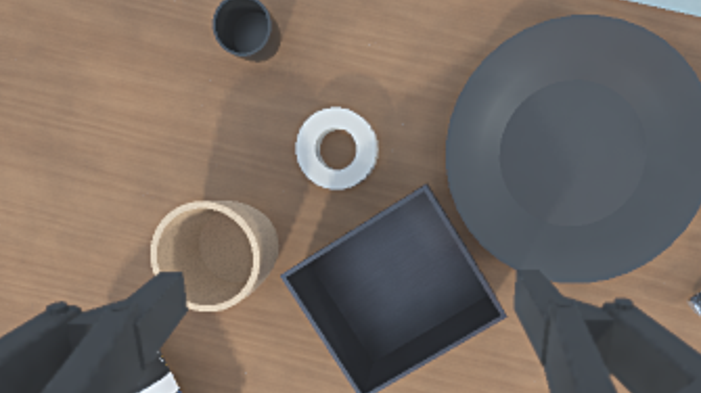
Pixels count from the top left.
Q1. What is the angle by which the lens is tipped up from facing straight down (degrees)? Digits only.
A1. 9

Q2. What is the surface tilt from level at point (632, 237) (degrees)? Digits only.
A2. 27

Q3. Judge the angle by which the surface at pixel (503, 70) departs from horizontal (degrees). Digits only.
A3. 27

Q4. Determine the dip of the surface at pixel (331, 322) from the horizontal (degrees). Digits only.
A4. 89

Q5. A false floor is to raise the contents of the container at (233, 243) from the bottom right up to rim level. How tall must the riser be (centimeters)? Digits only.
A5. 6.3

